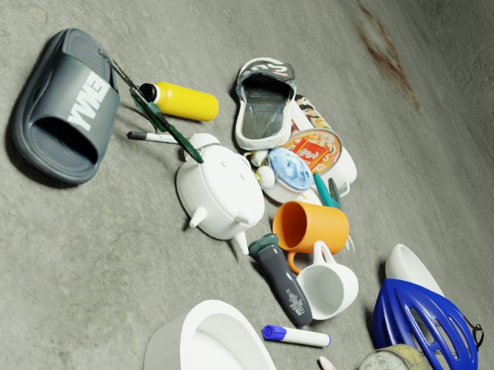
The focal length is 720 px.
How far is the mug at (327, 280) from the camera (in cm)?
109.0
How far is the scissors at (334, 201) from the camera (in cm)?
121.1
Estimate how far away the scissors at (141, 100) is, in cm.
90.9
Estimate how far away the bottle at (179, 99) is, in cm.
104.3
